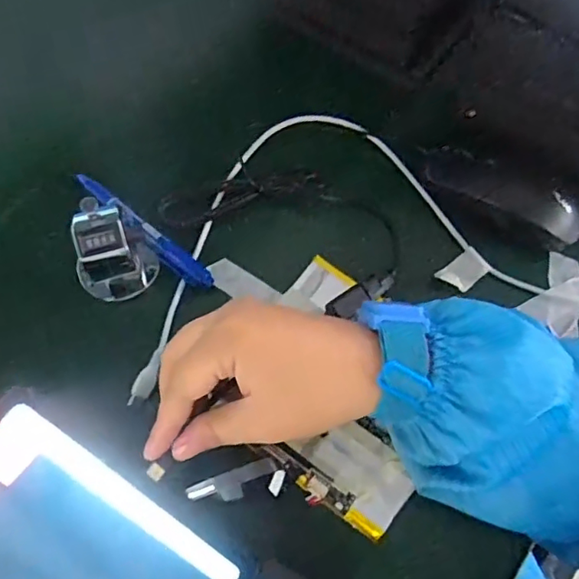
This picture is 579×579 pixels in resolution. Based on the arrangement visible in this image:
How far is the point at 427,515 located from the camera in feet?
1.033

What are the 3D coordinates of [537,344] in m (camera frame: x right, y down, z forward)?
(0.114, 0.025, 0.257)

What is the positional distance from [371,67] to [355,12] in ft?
0.129

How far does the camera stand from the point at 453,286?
1.197 feet

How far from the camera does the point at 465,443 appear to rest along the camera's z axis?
10.08 inches

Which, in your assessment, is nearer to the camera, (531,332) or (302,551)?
(531,332)

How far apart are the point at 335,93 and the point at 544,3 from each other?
177 mm

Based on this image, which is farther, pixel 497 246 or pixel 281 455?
pixel 497 246

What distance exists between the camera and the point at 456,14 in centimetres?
35.1

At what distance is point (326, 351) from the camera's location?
0.247m

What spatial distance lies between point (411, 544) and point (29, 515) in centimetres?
19.7

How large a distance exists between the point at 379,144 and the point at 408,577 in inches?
11.14

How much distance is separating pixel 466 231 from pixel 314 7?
0.201 m

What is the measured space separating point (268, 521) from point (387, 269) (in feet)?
0.557

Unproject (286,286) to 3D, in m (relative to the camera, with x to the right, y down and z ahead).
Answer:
(-0.002, -0.002, 0.371)

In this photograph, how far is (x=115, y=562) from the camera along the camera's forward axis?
0.264 metres

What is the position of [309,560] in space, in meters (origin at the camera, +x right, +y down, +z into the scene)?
(0.010, 0.142, 0.295)

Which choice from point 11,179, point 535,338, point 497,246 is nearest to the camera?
point 535,338

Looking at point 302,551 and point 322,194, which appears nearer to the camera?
point 302,551

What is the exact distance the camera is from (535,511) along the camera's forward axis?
0.272 meters

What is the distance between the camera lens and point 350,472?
321mm

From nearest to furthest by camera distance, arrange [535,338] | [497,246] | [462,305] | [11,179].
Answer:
[535,338], [462,305], [497,246], [11,179]

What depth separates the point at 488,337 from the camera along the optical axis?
0.260 meters
